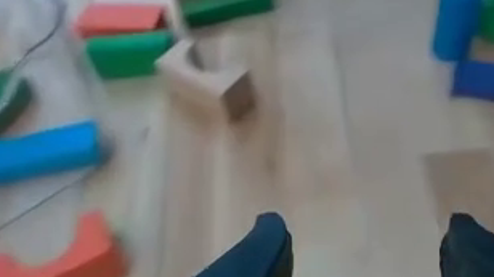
**Reading the scene left to right like a line of text, which comes first, the smooth green cylinder near 124,56 or the blue cylinder near 459,13?**
The smooth green cylinder.

**Numbering the items starting from the image's left edge, which gets number 1, the smooth green cylinder near 124,56 or the blue cylinder near 459,13?**
The smooth green cylinder.

